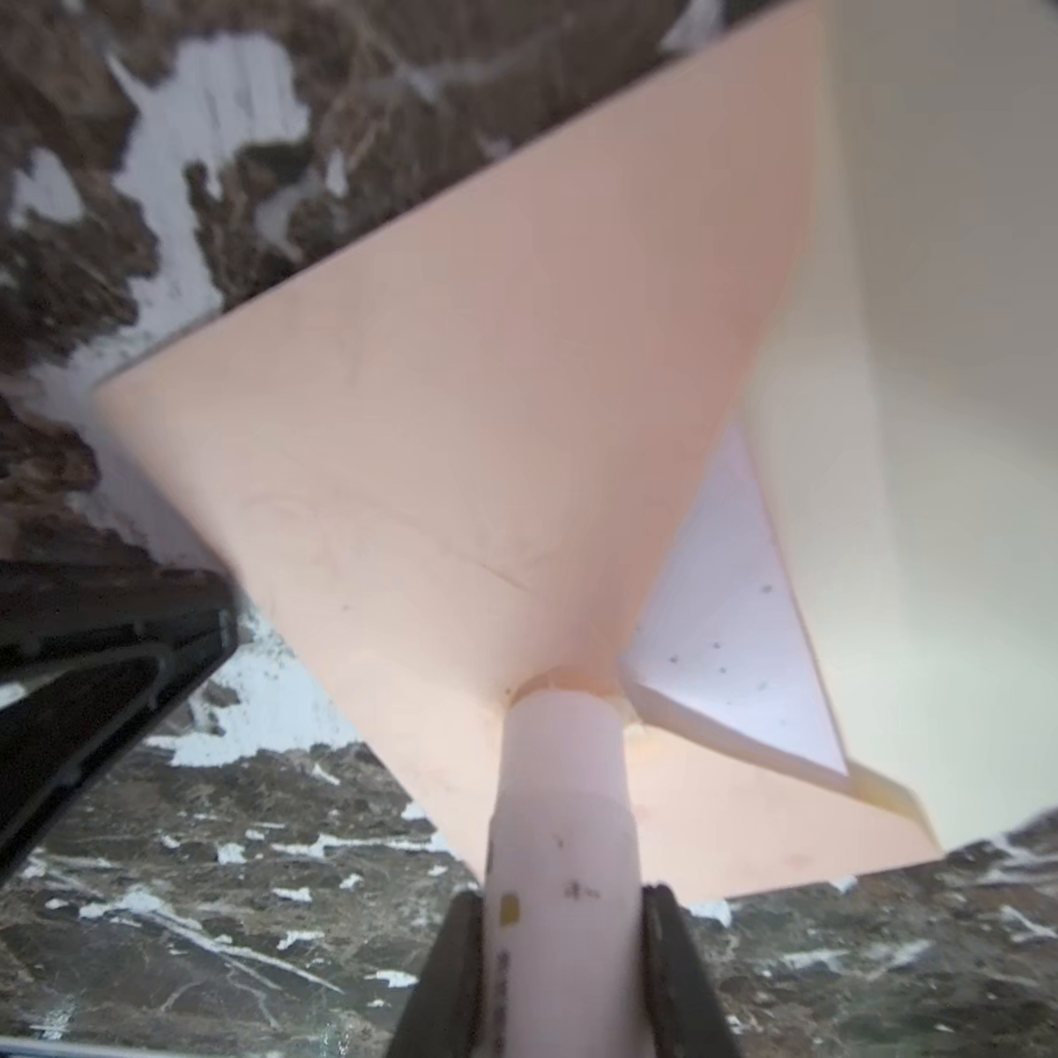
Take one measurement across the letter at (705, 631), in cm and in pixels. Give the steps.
Real span ≈ 3.2 cm
Edges: (624, 657), (795, 603)
Span in the image = √((795 − 624)² + (657 − 603)²) = 179 px
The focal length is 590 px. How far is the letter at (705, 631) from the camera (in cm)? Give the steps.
Depth = focal length × real span ÷ span in the image = 590 × 3.2 ÷ 179 = 10.5 cm
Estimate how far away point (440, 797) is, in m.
0.141
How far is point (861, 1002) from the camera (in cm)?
20.0
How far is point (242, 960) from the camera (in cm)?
20.0
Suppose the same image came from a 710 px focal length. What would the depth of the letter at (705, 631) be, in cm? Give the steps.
Depth = focal length × real span ÷ span in the image = 710 × 3.2 ÷ 179 = 12.7 cm
